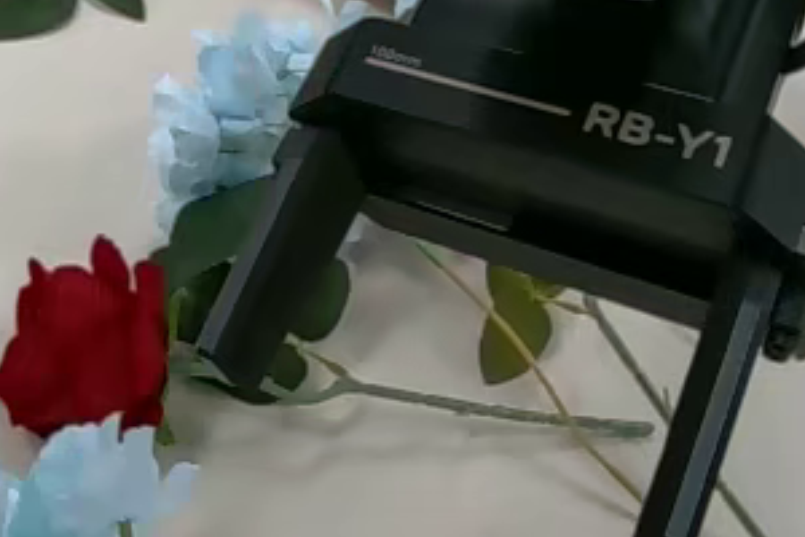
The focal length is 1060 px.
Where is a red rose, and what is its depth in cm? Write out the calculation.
Position in the image: (97, 342)
Edge pixels: (14, 336), (165, 336)
Size in pixels = 165 - 14 = 151 px
Actual size ≈ 5.8 cm
Distance = focal length · actual size / size in pixels = 1060 · 5.8 / 151 = 40.7 cm
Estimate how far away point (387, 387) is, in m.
0.47
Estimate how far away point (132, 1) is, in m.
0.66
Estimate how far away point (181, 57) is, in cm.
64.1
